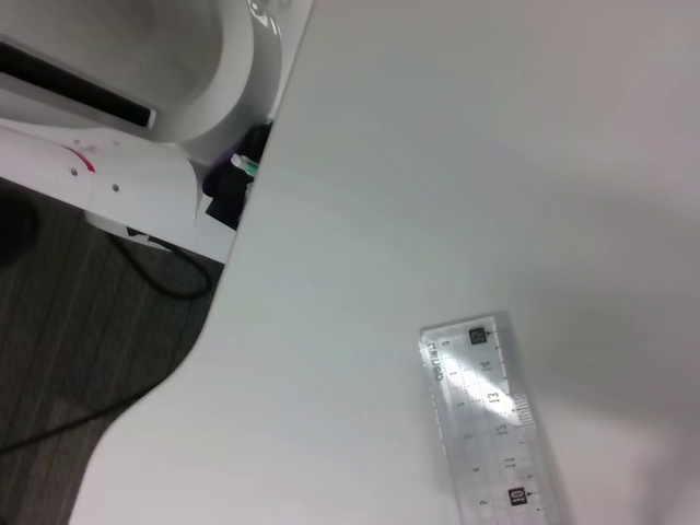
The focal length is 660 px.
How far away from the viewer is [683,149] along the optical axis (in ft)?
0.674

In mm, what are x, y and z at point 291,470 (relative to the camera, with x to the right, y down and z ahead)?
(-23, 71, 229)

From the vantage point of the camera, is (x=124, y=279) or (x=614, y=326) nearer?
(x=614, y=326)

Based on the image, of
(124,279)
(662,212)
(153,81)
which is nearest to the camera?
(662,212)

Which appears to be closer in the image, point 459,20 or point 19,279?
point 459,20

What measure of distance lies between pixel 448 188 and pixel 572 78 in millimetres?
51

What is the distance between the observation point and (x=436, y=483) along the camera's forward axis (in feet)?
0.719

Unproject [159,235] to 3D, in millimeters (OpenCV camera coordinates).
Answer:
(-245, -35, 820)

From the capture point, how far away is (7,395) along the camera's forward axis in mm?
1172

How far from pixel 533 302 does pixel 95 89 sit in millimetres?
485

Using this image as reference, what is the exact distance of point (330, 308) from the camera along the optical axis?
0.227 m

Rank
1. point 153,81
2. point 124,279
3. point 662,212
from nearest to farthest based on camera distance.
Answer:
1. point 662,212
2. point 153,81
3. point 124,279

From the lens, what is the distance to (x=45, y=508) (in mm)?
1157

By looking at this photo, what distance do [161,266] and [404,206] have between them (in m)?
0.956

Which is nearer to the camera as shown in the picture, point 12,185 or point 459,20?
point 459,20

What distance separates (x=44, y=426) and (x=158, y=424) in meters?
1.055

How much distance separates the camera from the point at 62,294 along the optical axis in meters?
1.150

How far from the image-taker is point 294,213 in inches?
9.04

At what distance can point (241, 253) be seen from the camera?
23.4 cm

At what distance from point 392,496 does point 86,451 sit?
1.063 metres

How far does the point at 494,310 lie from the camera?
0.709ft

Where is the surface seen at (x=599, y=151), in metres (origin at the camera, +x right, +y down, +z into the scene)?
(0.076, -0.035, 0.210)

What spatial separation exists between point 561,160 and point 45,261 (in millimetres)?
1122
